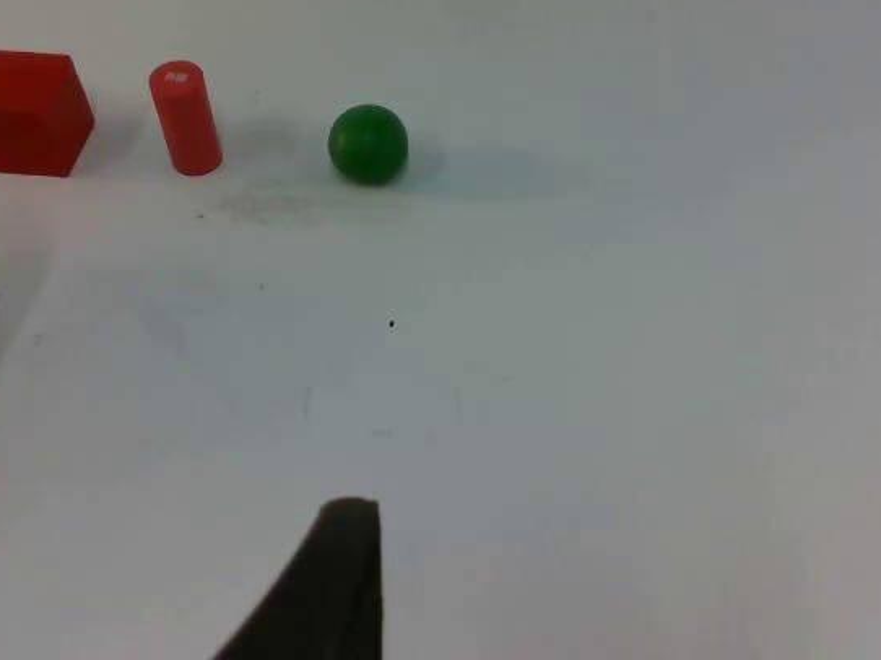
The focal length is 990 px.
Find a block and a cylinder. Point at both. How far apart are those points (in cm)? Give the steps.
Block: pixel (25, 111), depth ≈ 52.9 cm
Cylinder: pixel (176, 82), depth ≈ 52.5 cm
Gap across the image ≈ 8.2 cm
Depth gap = 52.9 - 52.5 = 0.4 cm
Distance = √(gap across the image² + depth gap²) = √(8.2² + 0.4²) = 8.2 cm
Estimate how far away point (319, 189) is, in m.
0.558
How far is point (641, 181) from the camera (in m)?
0.557
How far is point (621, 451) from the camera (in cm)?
44.4
